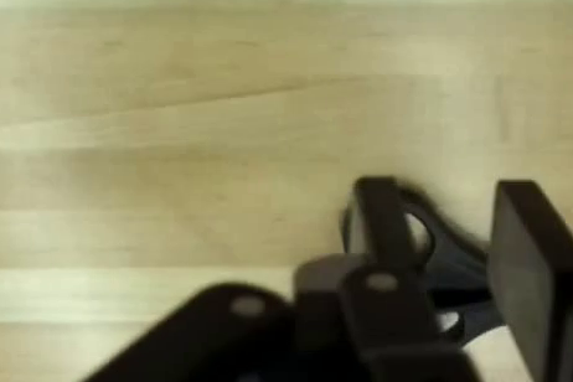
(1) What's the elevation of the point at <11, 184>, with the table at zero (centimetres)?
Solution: 0.0 centimetres
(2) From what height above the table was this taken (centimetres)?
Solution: 28.5 centimetres
